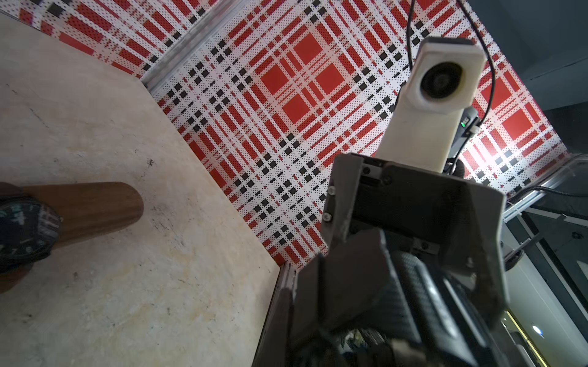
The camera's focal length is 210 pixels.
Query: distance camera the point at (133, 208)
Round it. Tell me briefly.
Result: 23 cm from the camera.
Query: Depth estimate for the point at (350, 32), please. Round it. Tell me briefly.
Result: About 67 cm from the camera.
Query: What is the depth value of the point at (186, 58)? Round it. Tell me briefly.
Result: The point at (186, 58) sits about 69 cm away.
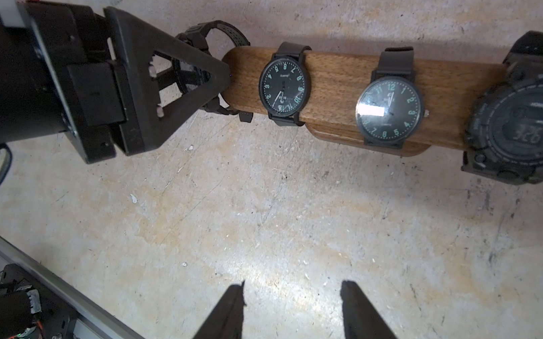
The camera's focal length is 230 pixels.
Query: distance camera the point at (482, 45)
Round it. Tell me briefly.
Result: 20 cm from the camera.
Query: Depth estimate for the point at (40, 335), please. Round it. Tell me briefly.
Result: About 36 cm from the camera.
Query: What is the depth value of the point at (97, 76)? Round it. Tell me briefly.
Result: The point at (97, 76) sits about 11 cm away.
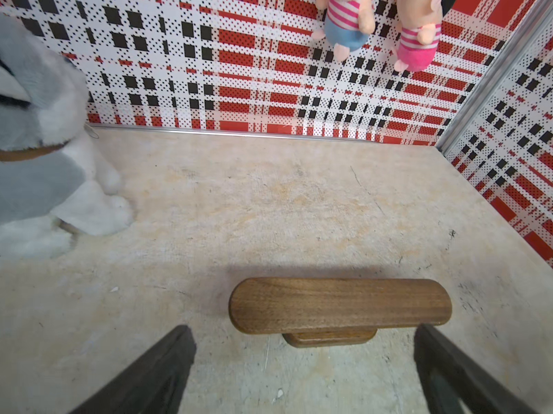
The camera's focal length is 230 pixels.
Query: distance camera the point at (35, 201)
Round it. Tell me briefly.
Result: 27 cm from the camera.
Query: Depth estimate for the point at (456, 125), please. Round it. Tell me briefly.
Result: About 67 cm from the camera.
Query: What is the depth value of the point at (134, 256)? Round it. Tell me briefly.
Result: The point at (134, 256) sits about 33 cm away.
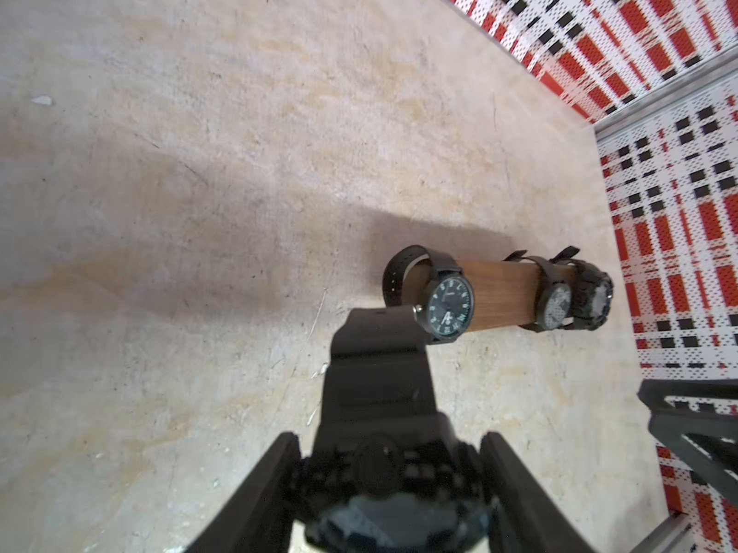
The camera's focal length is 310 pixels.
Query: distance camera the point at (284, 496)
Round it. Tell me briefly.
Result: 8 cm from the camera.
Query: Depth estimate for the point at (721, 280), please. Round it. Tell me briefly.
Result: About 52 cm from the camera.
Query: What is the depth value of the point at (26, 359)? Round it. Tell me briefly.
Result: The point at (26, 359) sits about 16 cm away.
